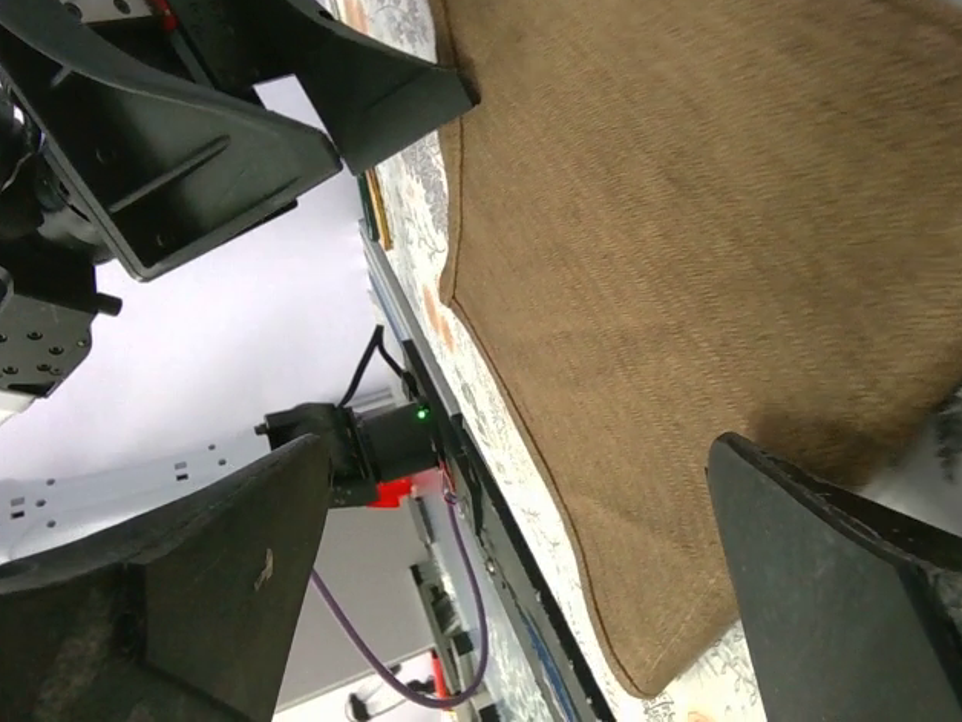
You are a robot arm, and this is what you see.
The left-right offset of the fabric at pixel 789,178 with respect to the end effector is 0.052 metres to the right.
Along the tool axis, the fabric at pixel 789,178 sits beyond the tool tip by 0.026 metres.
